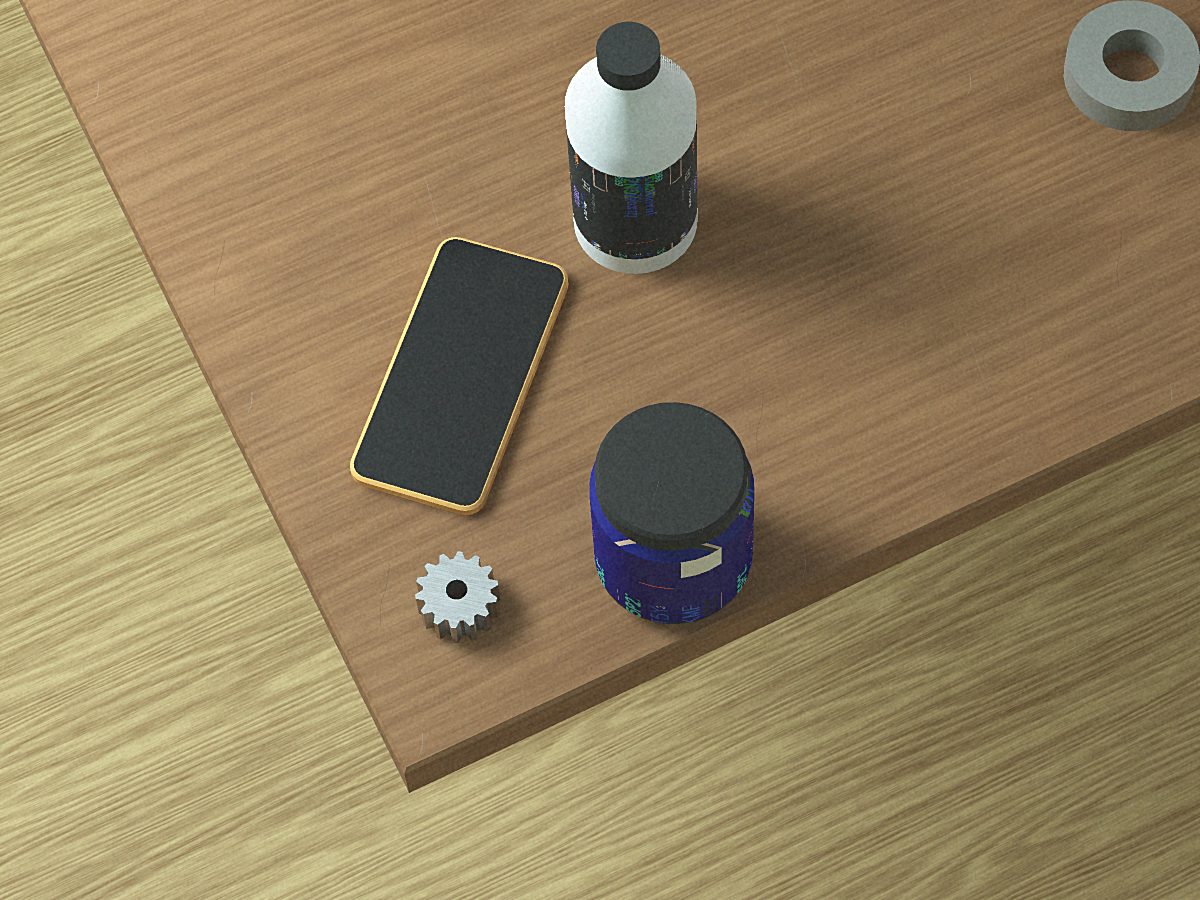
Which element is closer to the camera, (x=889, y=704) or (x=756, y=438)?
(x=756, y=438)

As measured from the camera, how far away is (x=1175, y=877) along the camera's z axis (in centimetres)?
222.3

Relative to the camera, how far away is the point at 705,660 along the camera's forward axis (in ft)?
7.566

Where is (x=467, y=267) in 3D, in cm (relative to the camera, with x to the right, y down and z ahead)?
(-6.7, -9.2, 162.3)

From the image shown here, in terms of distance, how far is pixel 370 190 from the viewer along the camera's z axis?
5.429ft

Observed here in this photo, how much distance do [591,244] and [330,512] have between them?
0.626ft

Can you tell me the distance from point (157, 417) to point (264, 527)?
4.93 inches

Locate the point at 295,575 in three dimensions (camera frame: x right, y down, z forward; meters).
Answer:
(-0.223, 0.092, 2.346)

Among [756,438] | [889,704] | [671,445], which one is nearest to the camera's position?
[671,445]

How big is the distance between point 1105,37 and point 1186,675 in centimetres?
75.0

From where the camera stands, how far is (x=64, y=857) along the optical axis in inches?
88.82

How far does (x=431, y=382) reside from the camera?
62.80 inches

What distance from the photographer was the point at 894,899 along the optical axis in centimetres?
222.3

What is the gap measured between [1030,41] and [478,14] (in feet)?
0.955

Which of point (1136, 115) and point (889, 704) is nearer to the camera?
point (1136, 115)

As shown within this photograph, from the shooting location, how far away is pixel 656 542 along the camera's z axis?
146.1cm

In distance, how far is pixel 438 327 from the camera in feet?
5.278
